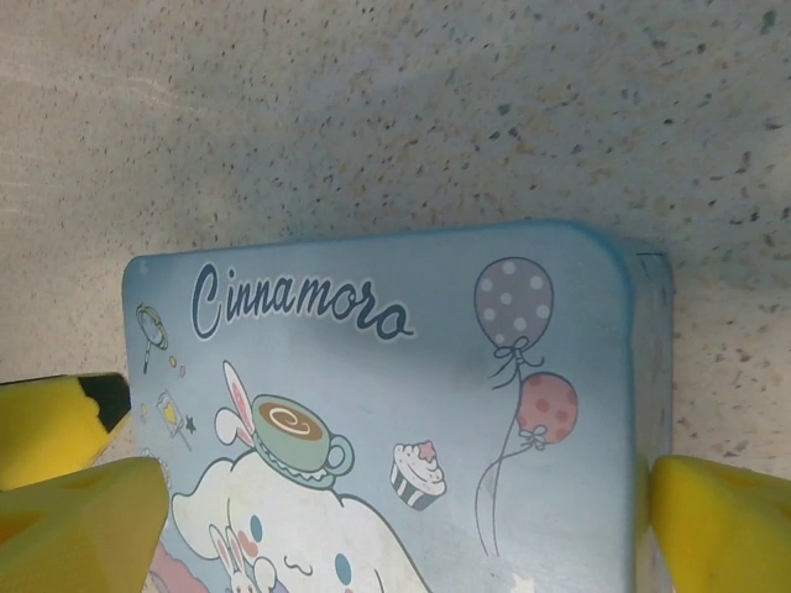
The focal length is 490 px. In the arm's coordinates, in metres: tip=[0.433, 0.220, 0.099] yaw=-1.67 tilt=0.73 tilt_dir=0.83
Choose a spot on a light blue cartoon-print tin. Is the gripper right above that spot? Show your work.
Light blue cartoon-print tin: at (413, 413)
Going straight down, the gripper lands at: (433, 463)
Offset right in the picture ≈ -0.005 m
Offset up in the picture ≈ 0.011 m
Picture right, in the arm's axes = (cos(yaw), sin(yaw)) = (cos(-1.67), sin(-1.67)) = (-0.099, -0.995)
Picture up, in the arm's axes = (-sin(yaw), cos(yaw)) = (0.995, -0.099)
Move = offset right × picture right + offset up × picture up = -0.005 × (-0.099, -0.995) + 0.011 × (0.995, -0.099) = (0.011, 0.004) m
Goal = tip + move = (0.433, 0.220) + (0.011, 0.004) = (0.444, 0.224) m
Distance to move = √(0.011² + 0.004²) = 0.012 m
Lined up (within 0.02 m)? 0.012 < 0.02, so yes
